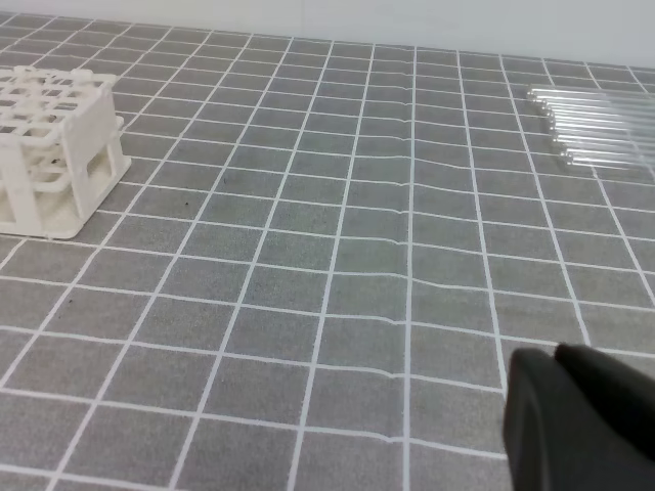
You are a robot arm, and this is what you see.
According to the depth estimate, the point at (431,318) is 33.9 cm from the camera.
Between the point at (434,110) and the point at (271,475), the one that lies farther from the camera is the point at (434,110).
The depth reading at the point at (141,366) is 30.3 cm.
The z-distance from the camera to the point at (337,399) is 29.0 cm.
